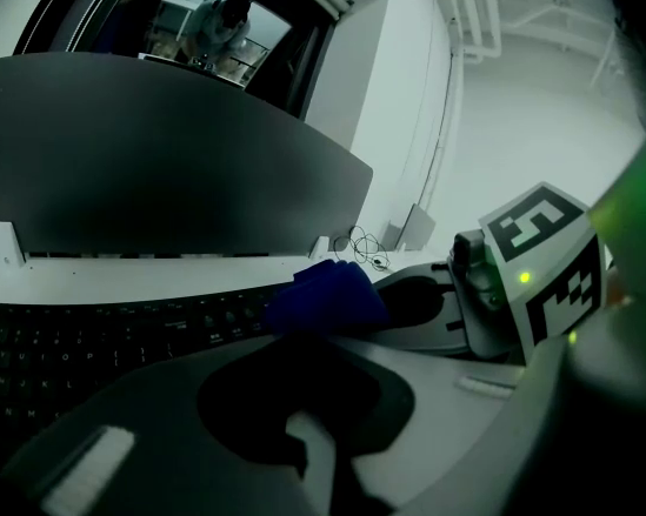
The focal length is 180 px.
Find the distance between pixel (451, 314) and the camera. Use cm. Round it.
11
Could you check if pixel (254, 246) is closer to the camera than 60 cm?
Yes.
Between pixel (451, 314) and pixel (254, 246), what's the distance in cm? Round it.
29
Which is further off, pixel (299, 242) or pixel (199, 238)?
pixel (299, 242)
Let me know the depth of pixel (317, 192). Use cm. Round it.
34
